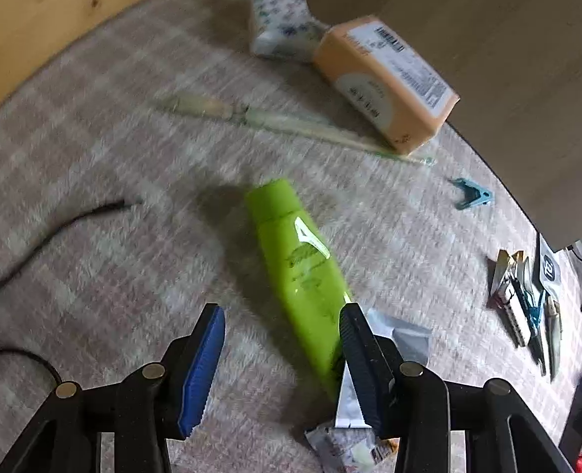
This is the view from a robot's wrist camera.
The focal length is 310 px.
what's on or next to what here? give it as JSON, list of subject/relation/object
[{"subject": "green tube", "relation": "on", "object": "grey woven cloth"}, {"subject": "orange-and-white box", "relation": "next to", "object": "clear stick"}, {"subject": "white packet", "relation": "next to", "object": "green tube"}]

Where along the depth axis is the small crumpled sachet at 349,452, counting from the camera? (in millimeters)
142 mm.

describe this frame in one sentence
A black two-jaw gripper is over a grey woven cloth with a lime-green tube in the middle and a box, packets and small tools scattered around it.

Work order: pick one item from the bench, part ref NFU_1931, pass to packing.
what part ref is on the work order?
The part ref is NFU_1931.

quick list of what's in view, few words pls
green tube, orange-and-white box, clear stick, small blue piece, shiny packets, small tools, black cables, gripper jaws

